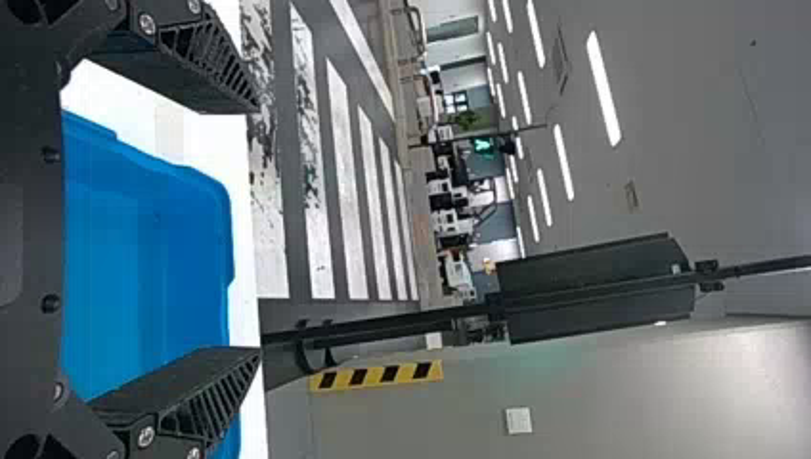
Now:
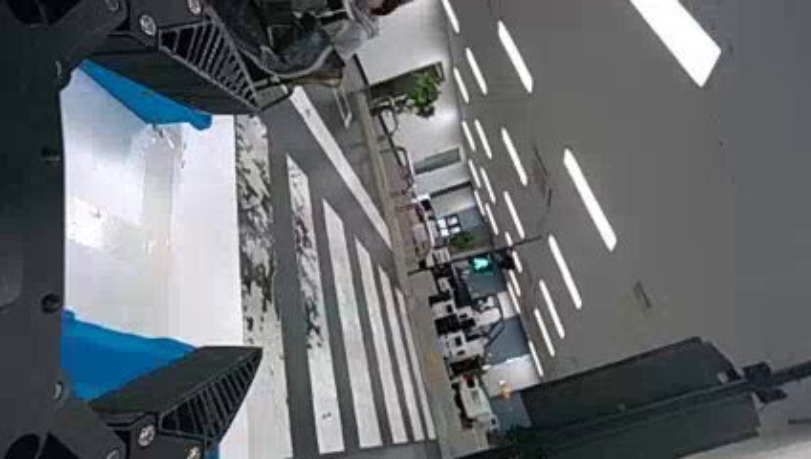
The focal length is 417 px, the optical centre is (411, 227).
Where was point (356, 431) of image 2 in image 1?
[346, 286]
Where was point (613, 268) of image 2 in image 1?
[611, 164]
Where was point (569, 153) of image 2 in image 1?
[593, 37]
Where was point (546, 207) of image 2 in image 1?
[558, 94]
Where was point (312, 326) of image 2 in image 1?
[310, 187]
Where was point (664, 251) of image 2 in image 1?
[664, 153]
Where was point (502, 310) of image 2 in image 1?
[496, 194]
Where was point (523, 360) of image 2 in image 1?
[508, 243]
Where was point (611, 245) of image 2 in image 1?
[614, 141]
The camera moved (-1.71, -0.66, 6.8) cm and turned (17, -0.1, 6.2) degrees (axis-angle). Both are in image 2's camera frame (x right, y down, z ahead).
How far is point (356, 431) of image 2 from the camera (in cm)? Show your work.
In image 1: (346, 286)
Lens distortion: small
With the camera's turn undone = (346, 286) rotated by (-17, 0.1, -6.2) degrees = (355, 429)
Shift in y = 429 - 431 = -2 px, too small to triangulate
Depth ~ 305.7 cm
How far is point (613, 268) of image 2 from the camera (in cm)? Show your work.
In image 1: (611, 164)
Lens distortion: small
With the camera's turn undone = (611, 164) rotated by (-17, 0.1, -6.2) degrees = (609, 267)
Shift in x = 609 - 613 = -4 px, too small to triangulate
Depth ~ 467.5 cm
